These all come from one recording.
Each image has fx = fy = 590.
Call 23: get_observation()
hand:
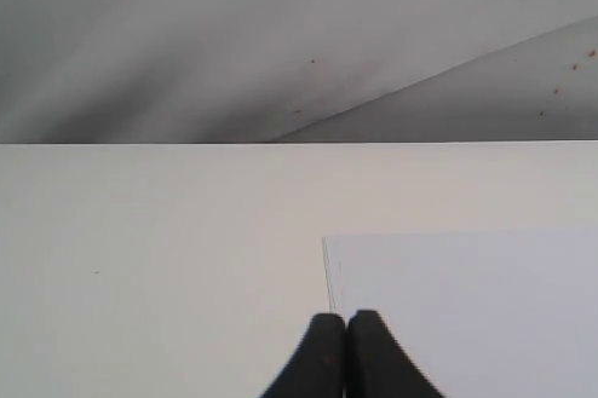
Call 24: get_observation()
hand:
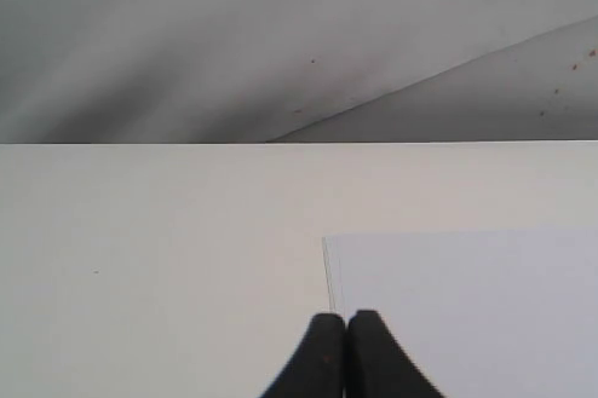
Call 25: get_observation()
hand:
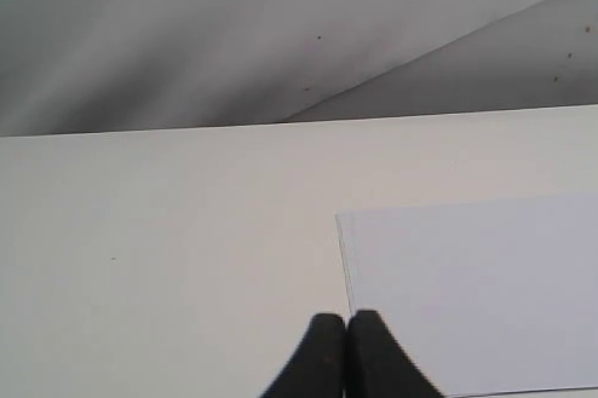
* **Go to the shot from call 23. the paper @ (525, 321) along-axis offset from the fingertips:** 30 cm
